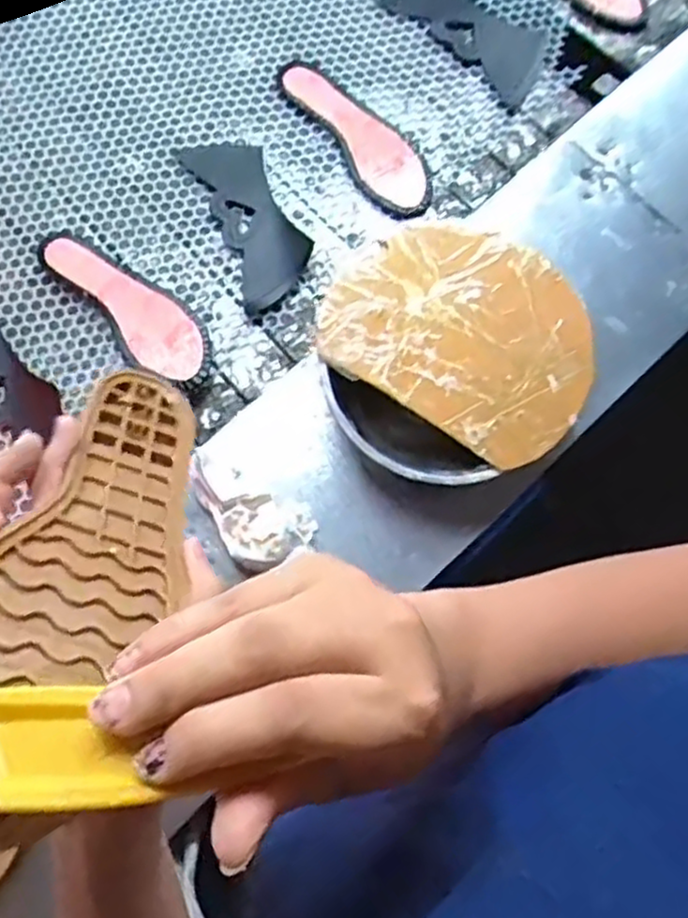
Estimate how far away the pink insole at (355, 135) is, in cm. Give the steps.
Edge pixels: (294, 62), (423, 212)
Actual size ≈ 22.9 cm
Size in pixels = √((423 − 294)² + (212 − 62)²) = 198 px
Focal length ≈ 720 px
Depth = focal length × actual size ÷ size in pixels = 720 × 22.9 ÷ 198 = 83.3 cm
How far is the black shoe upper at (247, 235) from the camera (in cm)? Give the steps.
Edge pixels: (202, 145), (276, 306)
Actual size ≈ 19.6 cm
Size in pixels = √((276 − 202)² + (306 − 145)²) = 177 px
Depth = focal length × actual size ÷ size in pixels = 720 × 19.6 ÷ 177 = 79.7 cm
